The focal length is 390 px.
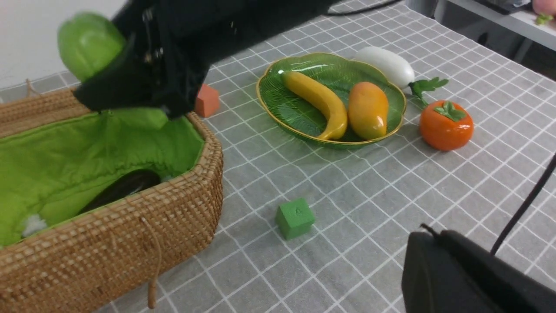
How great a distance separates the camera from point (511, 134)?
704mm

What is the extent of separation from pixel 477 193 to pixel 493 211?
36mm

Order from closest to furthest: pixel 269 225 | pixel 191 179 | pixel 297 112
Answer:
pixel 191 179
pixel 269 225
pixel 297 112

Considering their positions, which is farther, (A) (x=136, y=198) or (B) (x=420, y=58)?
(B) (x=420, y=58)

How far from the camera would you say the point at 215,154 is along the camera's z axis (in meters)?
0.429

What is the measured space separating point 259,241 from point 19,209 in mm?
277

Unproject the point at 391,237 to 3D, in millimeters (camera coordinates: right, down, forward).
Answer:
(148, 102, 529)

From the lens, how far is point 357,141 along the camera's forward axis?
62.4 cm

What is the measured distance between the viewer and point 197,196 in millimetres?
398

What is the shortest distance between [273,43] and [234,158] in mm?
358

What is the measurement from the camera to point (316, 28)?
916mm

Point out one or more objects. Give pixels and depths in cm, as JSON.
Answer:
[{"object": "dark eggplant", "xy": [121, 189], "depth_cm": 46.7}, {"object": "white radish", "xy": [384, 64], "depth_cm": 77.7}]

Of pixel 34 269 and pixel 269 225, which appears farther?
pixel 269 225

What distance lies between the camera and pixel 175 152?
496 millimetres

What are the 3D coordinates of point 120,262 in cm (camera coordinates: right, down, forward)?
(-15.6, 9.9, 38.3)

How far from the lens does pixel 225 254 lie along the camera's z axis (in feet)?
1.575

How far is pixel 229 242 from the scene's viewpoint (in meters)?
0.493

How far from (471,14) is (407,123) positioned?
733mm
